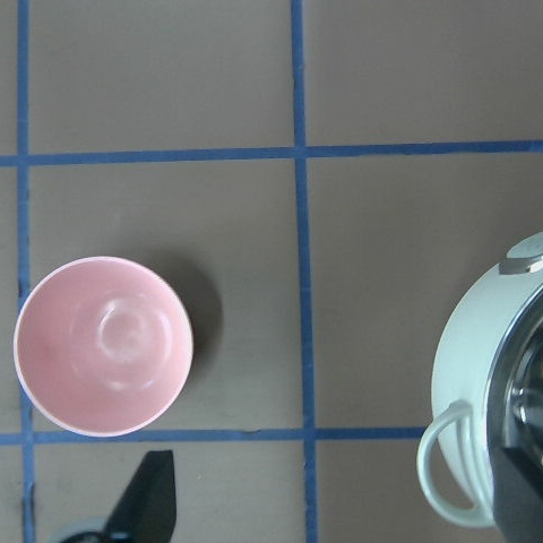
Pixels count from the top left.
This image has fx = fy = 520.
**Question:** does the gripper need to shift right to line up with the pink bowl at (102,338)
(yes/no)
**Answer:** No.

**Question:** How far is the pot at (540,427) from the end effector fingertips? Measure in cm.
**Answer:** About 28.4 cm.

**Question:** How far should the end effector advance along its axis to be level with the pink bowl? Measure in cm.
**Answer:** About 27.8 cm.

